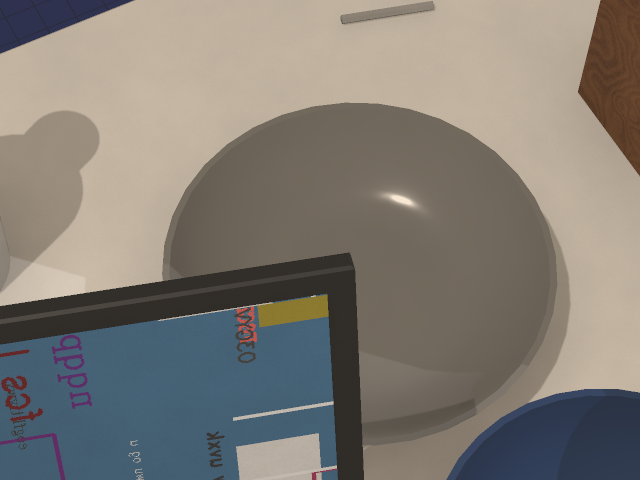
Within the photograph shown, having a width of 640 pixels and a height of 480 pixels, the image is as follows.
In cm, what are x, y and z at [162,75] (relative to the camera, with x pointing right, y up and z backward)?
(-7.5, 7.8, -82.8)

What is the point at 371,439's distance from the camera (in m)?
0.698

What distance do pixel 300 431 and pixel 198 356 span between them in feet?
0.164

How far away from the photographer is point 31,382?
20.93 inches

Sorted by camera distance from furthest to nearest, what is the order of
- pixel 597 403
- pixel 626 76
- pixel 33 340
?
pixel 626 76 > pixel 597 403 > pixel 33 340

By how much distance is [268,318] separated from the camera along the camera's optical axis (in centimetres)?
53.3

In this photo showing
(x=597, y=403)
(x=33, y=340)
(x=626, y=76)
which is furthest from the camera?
(x=626, y=76)

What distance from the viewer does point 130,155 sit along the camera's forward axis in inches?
31.68

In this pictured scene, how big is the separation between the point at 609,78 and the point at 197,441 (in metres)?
0.317

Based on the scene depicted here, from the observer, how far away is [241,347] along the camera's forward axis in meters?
0.538

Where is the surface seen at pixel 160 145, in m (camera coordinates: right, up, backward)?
(-0.074, 0.044, -0.808)

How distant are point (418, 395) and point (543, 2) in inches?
8.99

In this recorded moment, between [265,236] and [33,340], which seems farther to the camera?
[265,236]

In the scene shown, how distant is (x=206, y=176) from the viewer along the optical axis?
0.761 meters

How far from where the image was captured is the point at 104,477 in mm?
563

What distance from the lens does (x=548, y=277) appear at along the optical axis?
0.738 metres

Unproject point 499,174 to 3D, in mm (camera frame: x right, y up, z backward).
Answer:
(79, 29, -767)

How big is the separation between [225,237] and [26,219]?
0.093 metres

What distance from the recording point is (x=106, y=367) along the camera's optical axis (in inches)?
21.00

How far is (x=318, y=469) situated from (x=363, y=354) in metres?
0.174

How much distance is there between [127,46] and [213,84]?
0.047m

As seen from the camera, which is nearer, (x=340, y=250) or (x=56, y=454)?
(x=56, y=454)
